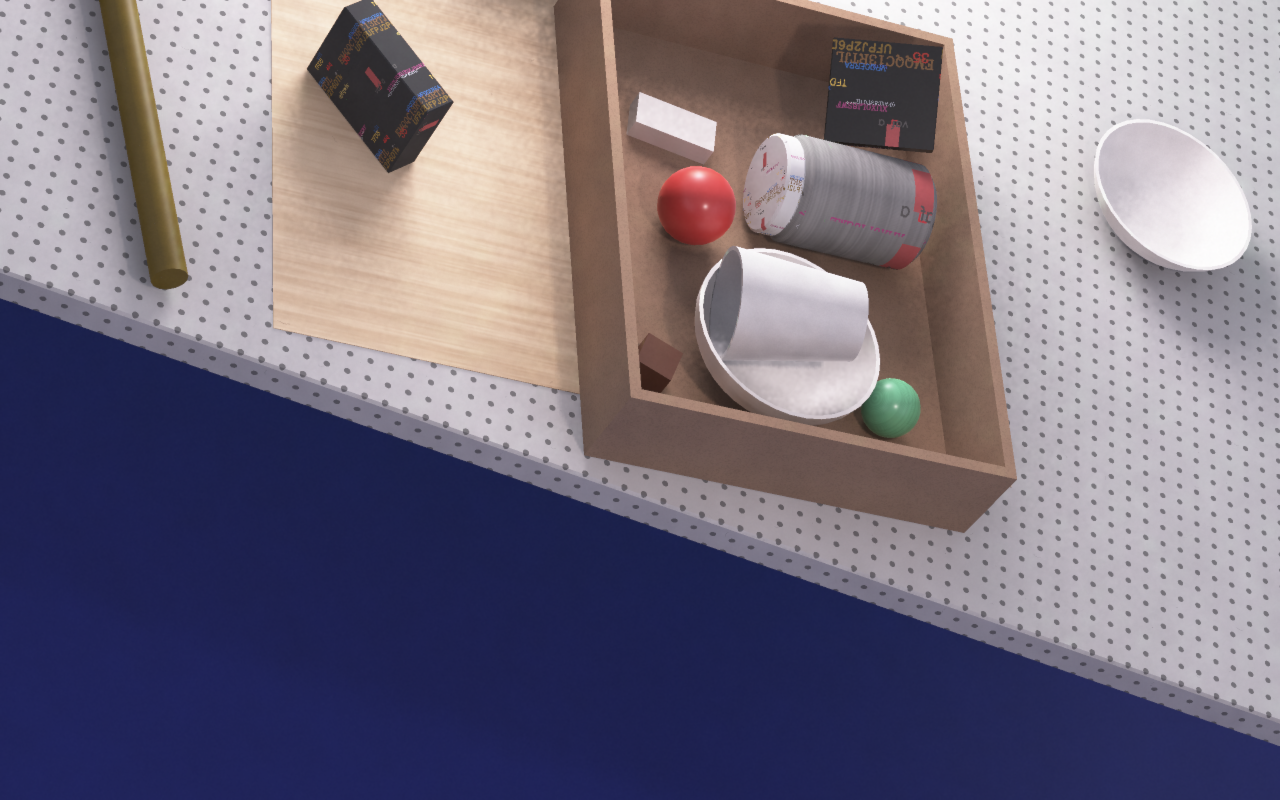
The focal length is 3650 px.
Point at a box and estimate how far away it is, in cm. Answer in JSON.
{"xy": [883, 95], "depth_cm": 266.6}
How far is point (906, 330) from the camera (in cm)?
269.1
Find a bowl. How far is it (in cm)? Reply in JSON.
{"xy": [1170, 197], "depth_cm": 290.1}
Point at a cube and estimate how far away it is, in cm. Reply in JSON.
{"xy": [657, 363], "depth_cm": 252.6}
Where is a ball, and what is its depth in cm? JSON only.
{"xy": [696, 205], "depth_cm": 259.7}
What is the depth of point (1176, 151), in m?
2.901
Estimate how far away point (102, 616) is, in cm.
298.7
